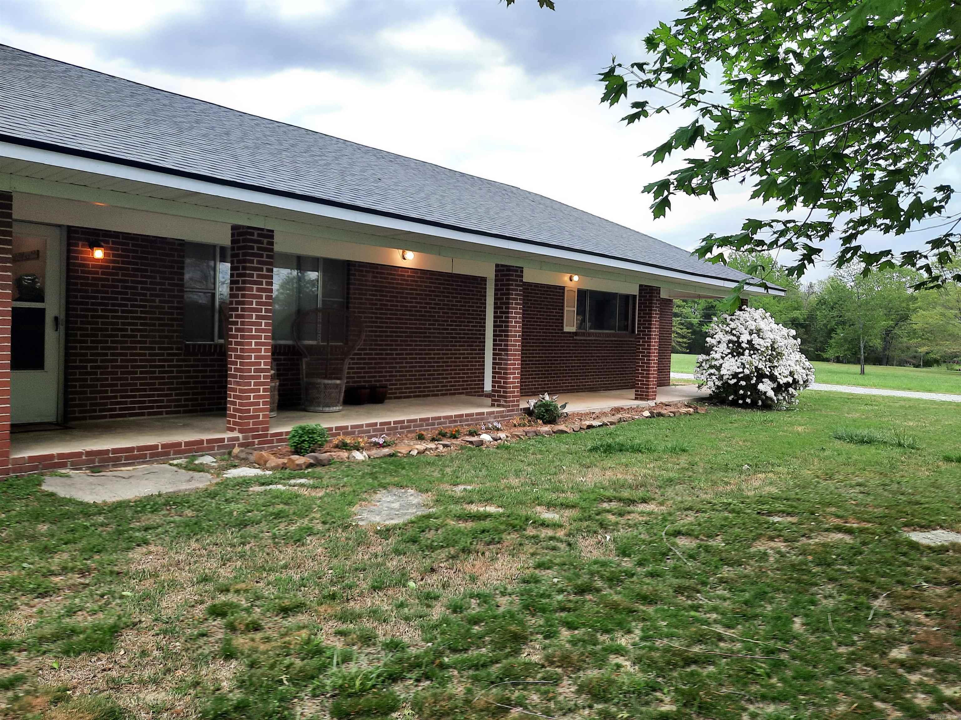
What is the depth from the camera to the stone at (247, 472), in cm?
604.6
